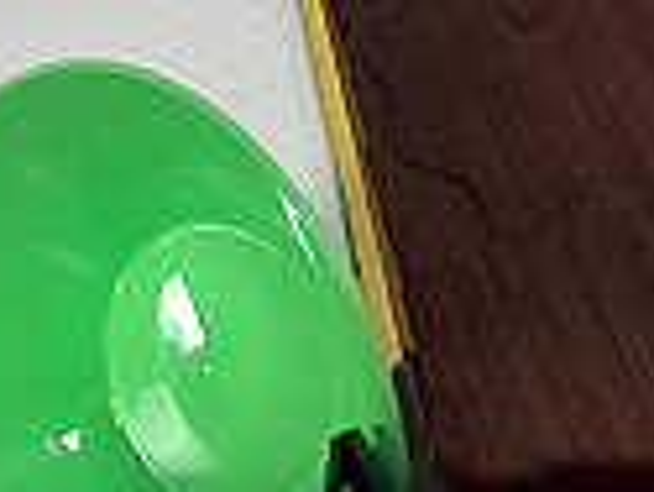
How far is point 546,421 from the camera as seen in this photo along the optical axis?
0.88 metres

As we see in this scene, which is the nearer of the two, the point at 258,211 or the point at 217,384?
the point at 258,211

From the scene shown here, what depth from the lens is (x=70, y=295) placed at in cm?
18.8

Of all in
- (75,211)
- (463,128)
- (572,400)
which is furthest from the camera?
(463,128)

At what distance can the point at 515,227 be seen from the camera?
37.23 inches

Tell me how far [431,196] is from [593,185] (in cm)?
29.9

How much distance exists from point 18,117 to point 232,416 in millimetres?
125

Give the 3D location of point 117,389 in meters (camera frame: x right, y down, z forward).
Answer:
(-0.087, 0.060, 0.192)

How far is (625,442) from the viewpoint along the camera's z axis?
0.85 m

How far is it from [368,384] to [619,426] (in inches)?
36.81

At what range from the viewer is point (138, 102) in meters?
0.14

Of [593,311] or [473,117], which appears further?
[473,117]

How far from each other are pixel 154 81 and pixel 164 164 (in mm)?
35

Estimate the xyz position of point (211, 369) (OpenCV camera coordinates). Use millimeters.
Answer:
(-44, 47, 178)

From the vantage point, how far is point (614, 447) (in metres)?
0.85

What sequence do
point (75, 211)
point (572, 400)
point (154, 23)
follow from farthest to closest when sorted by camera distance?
point (572, 400)
point (154, 23)
point (75, 211)

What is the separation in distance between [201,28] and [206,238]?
0.23 metres

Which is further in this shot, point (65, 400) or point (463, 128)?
point (463, 128)

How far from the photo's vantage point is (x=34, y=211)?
0.17 meters

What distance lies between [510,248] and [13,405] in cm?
90.6

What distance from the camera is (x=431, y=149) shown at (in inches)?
40.55

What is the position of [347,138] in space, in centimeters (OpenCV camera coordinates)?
(1.2, -6.4, 28.5)

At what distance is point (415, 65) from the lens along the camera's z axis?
1083 mm
